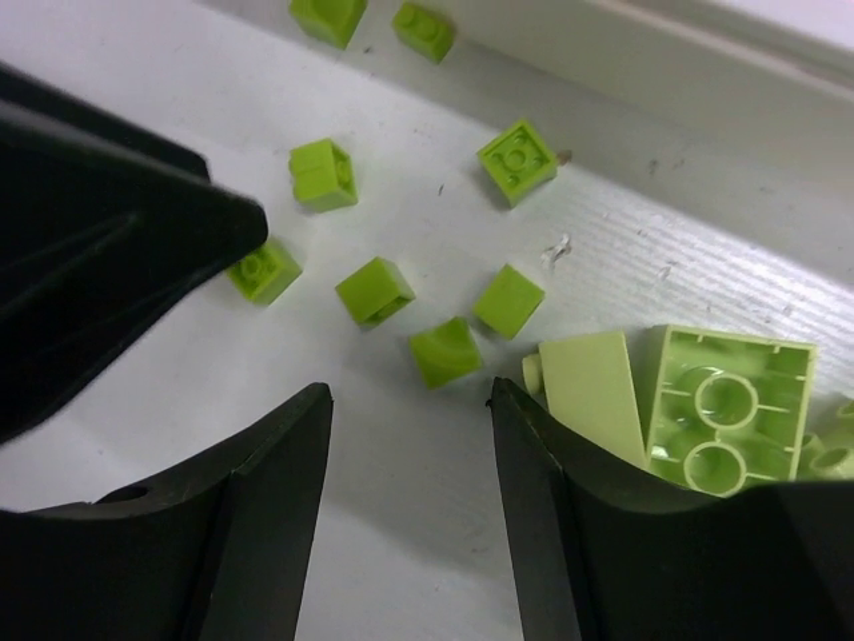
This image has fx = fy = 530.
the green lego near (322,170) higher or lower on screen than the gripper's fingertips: higher
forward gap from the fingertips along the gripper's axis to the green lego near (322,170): 5 centimetres
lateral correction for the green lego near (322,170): left
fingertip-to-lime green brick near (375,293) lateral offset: 1 centimetre to the left
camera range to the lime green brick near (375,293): 15 centimetres
